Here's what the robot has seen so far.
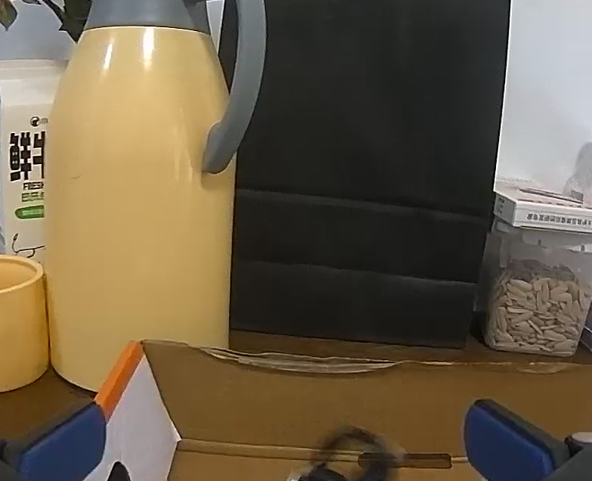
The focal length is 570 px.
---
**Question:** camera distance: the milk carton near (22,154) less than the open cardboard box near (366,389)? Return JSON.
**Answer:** {"result": false}

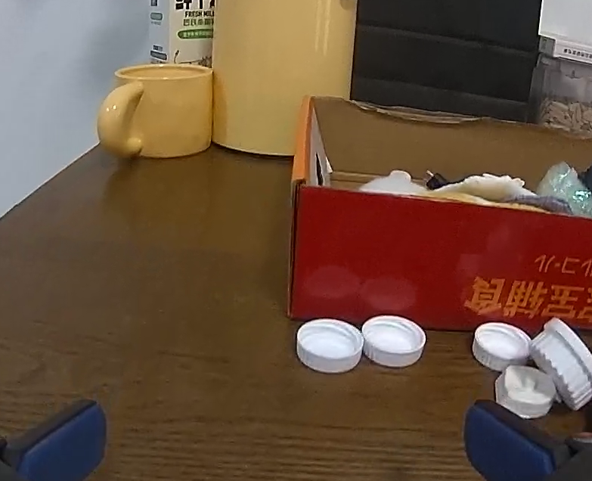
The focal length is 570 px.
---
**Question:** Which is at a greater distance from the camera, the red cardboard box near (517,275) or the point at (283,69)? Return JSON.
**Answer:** {"result": "point at (283,69)"}

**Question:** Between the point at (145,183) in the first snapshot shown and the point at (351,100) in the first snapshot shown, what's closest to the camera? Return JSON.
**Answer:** {"result": "point at (145,183) in the first snapshot shown"}

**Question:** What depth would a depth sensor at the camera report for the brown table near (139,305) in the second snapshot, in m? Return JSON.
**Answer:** {"result_m": 0.287}

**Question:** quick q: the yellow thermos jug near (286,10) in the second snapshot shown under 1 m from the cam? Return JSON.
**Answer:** {"result": true}

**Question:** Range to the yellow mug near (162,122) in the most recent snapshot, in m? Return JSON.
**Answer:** {"result_m": 0.502}

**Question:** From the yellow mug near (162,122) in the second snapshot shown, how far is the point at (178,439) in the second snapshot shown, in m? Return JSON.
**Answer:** {"result_m": 0.361}

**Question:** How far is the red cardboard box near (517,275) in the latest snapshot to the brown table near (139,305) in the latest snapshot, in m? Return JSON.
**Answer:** {"result_m": 0.193}

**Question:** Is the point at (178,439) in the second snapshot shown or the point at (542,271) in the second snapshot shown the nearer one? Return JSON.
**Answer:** {"result": "point at (178,439) in the second snapshot shown"}

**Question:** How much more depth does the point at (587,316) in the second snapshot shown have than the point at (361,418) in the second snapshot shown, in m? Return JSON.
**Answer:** {"result_m": 0.051}

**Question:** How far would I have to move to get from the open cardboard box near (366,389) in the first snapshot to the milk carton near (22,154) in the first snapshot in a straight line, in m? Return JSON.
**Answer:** {"result_m": 0.324}

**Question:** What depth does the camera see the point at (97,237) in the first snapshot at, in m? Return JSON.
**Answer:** {"result_m": 0.352}

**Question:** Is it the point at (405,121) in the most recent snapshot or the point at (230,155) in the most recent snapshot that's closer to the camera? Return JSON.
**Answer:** {"result": "point at (405,121) in the most recent snapshot"}

